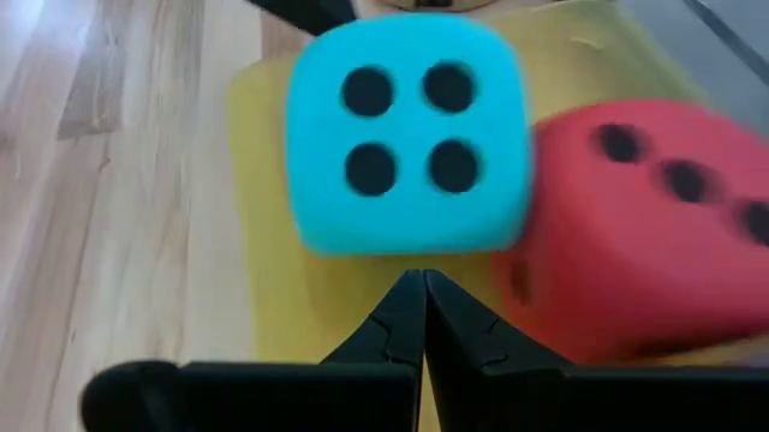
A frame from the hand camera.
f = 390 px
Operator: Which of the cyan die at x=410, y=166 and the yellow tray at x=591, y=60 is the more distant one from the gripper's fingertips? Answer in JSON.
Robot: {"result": "yellow tray"}
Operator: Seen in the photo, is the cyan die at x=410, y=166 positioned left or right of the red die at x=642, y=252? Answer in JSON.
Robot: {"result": "left"}
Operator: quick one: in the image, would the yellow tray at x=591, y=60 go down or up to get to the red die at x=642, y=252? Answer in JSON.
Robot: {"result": "down"}
